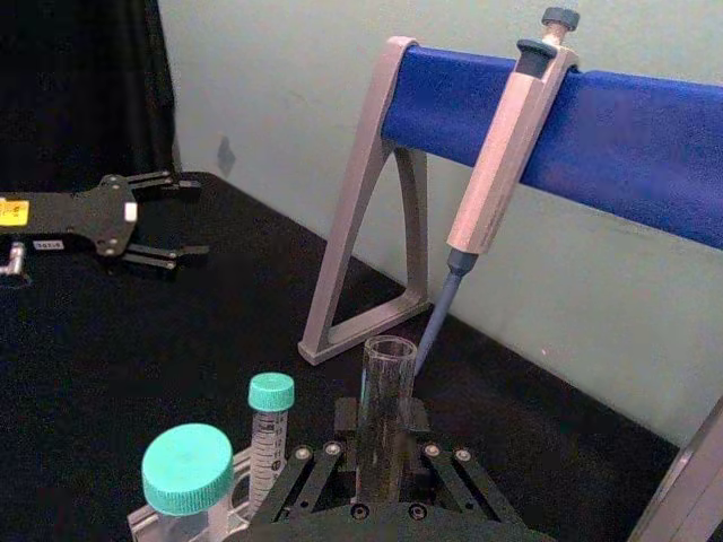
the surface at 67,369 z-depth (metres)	0.380
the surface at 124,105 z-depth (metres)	0.860
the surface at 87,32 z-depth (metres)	0.794
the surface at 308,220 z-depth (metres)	0.666
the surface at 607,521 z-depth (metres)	0.298
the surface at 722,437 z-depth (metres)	0.202
